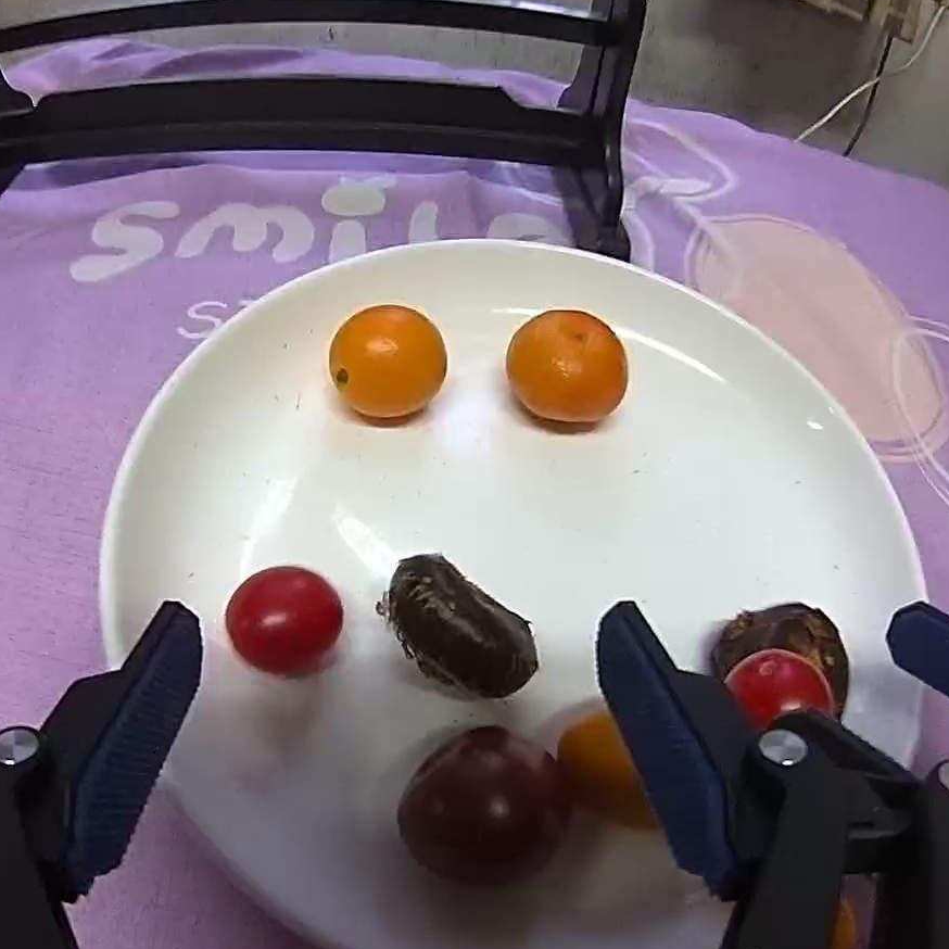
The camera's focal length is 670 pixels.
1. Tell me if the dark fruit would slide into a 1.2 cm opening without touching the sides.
no
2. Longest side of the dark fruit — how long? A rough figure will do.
Physically, the dark fruit is about 4 cm in length.
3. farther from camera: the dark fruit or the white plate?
Between the white plate and the dark fruit, the one that lies farther from the camera is the white plate.
